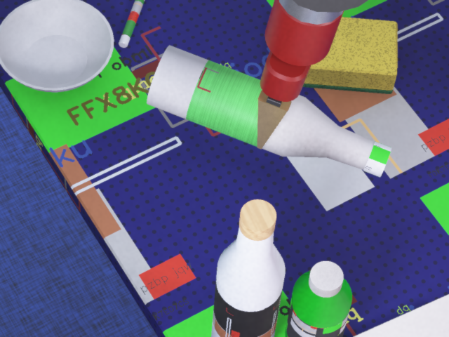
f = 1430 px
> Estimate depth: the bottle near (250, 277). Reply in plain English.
Seen from the camera, the bottle near (250, 277) lies at a depth of 123cm.
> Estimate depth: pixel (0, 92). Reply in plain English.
Seen from the camera, pixel (0, 92) lies at a depth of 248cm.
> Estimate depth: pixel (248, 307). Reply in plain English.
Seen from the camera, pixel (248, 307) lies at a depth of 126cm.
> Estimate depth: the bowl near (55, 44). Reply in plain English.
Seen from the camera, the bowl near (55, 44) lies at a depth of 155cm.
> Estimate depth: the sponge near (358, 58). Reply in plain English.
Seen from the camera, the sponge near (358, 58) lies at a depth of 152cm.
